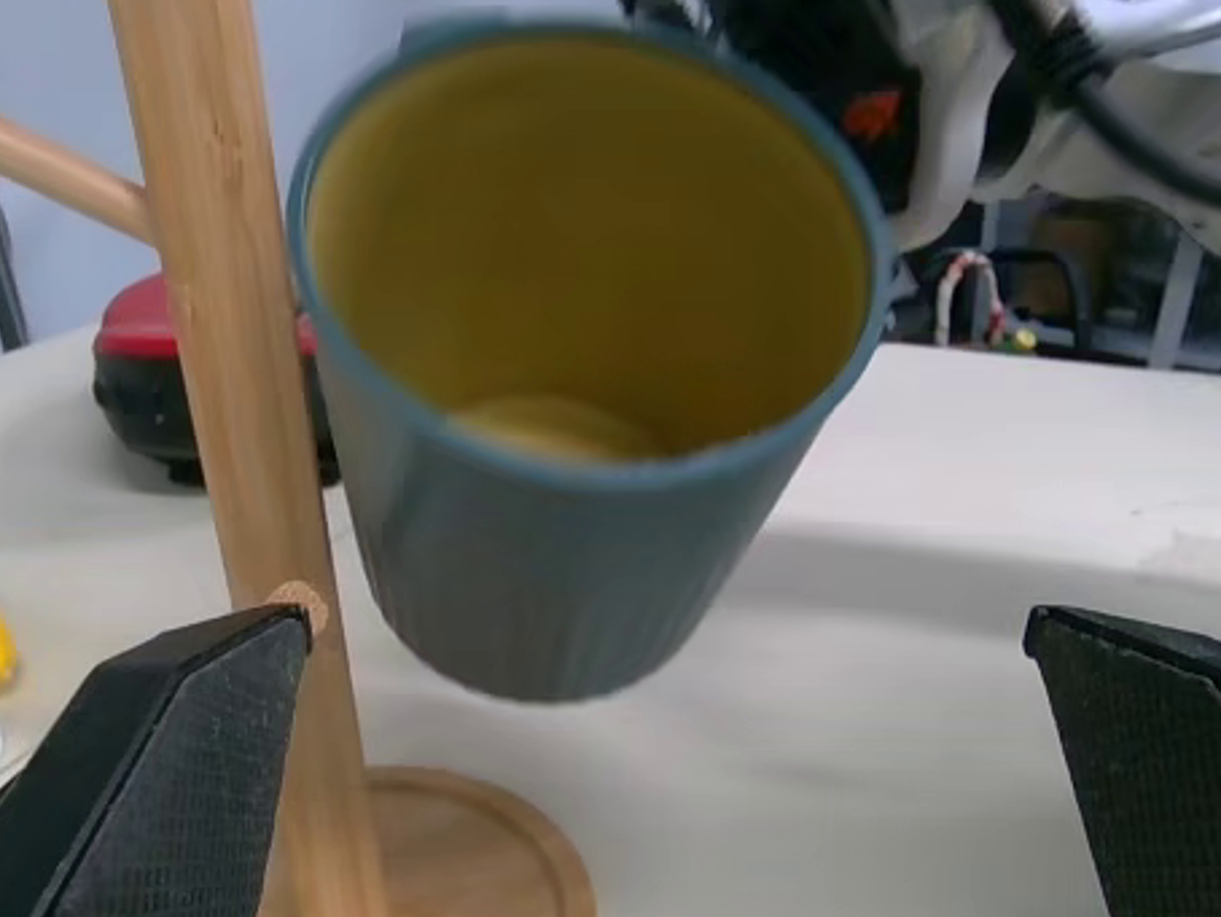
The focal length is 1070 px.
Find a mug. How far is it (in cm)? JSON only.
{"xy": [614, 404], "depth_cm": 22.1}
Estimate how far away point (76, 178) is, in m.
0.170
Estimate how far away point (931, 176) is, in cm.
23.0
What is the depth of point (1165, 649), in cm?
8.2
